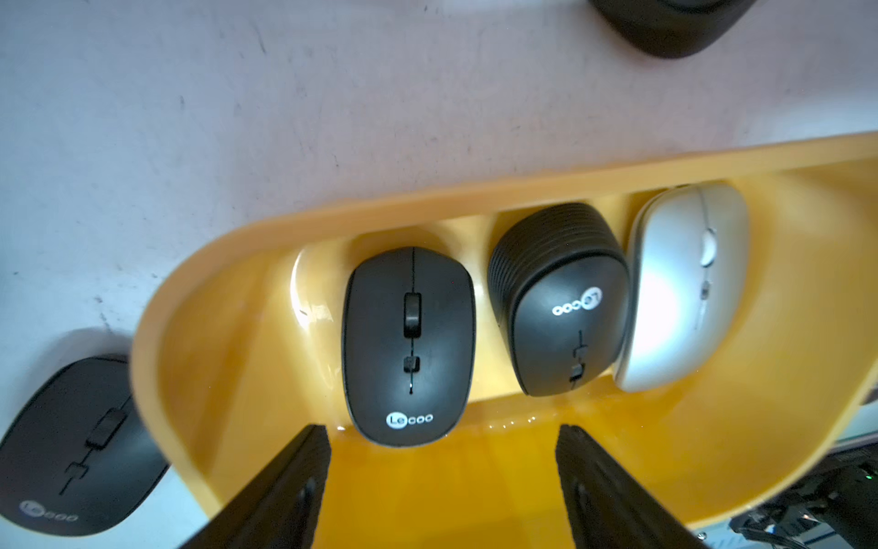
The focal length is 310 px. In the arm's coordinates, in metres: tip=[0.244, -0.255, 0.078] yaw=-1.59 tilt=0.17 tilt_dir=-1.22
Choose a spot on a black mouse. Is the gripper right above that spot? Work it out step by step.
Black mouse: pixel (408, 347)
Where the gripper would land: (426, 363)
Offset right in the image ≈ -0.007 m
Offset up in the image ≈ 0.007 m
Image right, in the arm's axes = (cos(yaw), sin(yaw)) = (cos(-1.59), sin(-1.59)) = (-0.019, -1.000)
Image up, in the arm's axes = (-sin(yaw), cos(yaw)) = (1.000, -0.019)
Move = offset right × image right + offset up × image up = -0.007 × (-0.019, -1.000) + 0.007 × (1.000, -0.019) = (0.007, 0.007) m
Goal = tip + move = (0.244, -0.255) + (0.007, 0.007) = (0.251, -0.248) m
Length of the move = √(0.007² + 0.007²) = 0.010 m
Lined up (within 0.02 m)? 0.010 < 0.02, so yes
